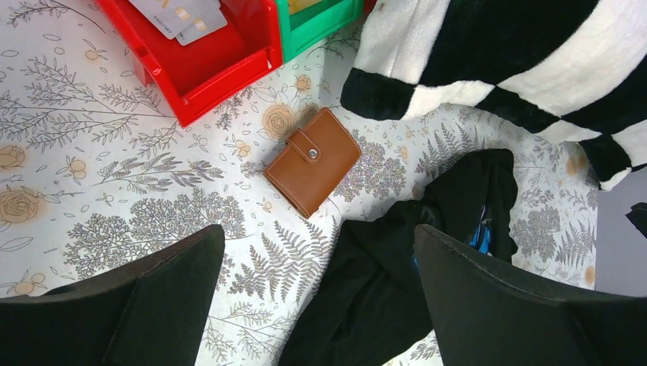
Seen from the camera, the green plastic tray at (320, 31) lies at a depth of 34.7 centimetres.
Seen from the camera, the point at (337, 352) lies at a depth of 37.9 centimetres.
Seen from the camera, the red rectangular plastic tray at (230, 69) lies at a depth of 29.5 centimetres.
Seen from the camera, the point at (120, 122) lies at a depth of 29.4 centimetres.
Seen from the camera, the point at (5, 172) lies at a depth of 25.8 centimetres.
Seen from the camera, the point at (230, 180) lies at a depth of 33.9 centimetres.
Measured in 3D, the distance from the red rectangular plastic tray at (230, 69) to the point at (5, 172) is 19.7 centimetres.
